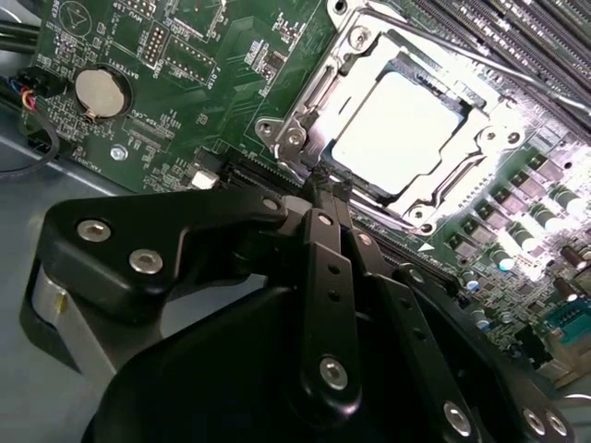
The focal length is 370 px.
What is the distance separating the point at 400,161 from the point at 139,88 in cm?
11.6

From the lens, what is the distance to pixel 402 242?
190mm

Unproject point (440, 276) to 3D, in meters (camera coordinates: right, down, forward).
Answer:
(0.079, 0.031, 0.198)

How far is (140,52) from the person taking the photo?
0.147 meters

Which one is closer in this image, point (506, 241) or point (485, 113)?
point (485, 113)

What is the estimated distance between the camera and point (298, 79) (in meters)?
0.151

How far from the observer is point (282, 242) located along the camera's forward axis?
109 mm

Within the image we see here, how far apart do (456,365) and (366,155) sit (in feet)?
0.302

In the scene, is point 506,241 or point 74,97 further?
point 506,241

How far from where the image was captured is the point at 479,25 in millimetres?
137

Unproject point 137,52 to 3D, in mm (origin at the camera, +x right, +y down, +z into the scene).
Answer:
(-64, -68, 147)

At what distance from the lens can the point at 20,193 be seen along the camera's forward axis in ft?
0.482

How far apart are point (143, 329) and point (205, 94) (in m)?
0.113

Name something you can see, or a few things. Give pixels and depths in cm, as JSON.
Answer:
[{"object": "cpu cover", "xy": [486, 142], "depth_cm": 15.5}]

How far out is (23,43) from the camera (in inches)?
6.14

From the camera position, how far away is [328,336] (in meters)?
0.070

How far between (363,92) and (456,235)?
0.090 m

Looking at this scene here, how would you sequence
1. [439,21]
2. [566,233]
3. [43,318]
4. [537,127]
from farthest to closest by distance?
[566,233] > [537,127] > [439,21] > [43,318]
